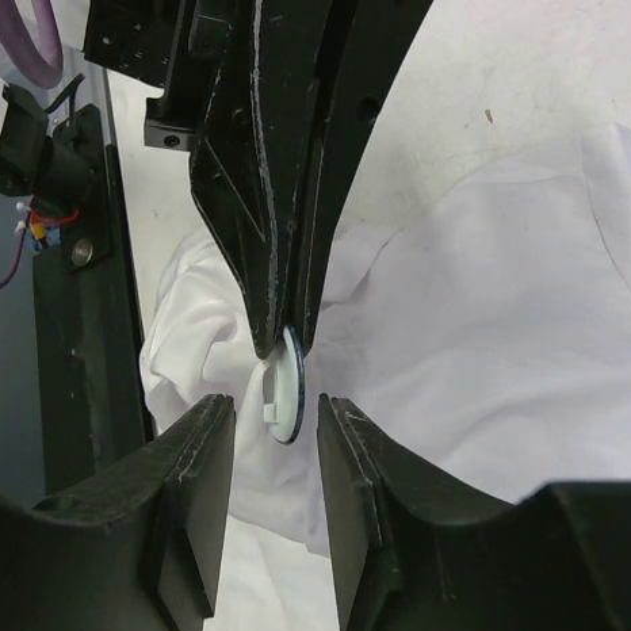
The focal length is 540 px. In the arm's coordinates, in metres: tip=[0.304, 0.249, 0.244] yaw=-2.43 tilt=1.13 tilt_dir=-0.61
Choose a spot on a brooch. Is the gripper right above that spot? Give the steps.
Brooch: pixel (285, 386)
Spot straight below the gripper: (296, 394)
Gap right in the image ~ -0.005 m
Gap up in the image ~ 0.003 m
Image right, in the arm's axes = (cos(yaw), sin(yaw)) = (cos(-2.43), sin(-2.43)) = (-0.757, -0.653)
Image up, in the arm's axes = (-sin(yaw), cos(yaw)) = (0.653, -0.757)
Move = gap right * image right + gap up * image up = -0.005 * (-0.757, -0.653) + 0.003 * (0.653, -0.757) = (0.006, 0.001) m
New position = tip + move = (0.304, 0.249) + (0.006, 0.001) = (0.310, 0.250) m
Length of the move = sqrt(0.006**2 + 0.001**2) = 0.006 m
Lined up (within 0.02 m)? 0.006 < 0.02, so yes
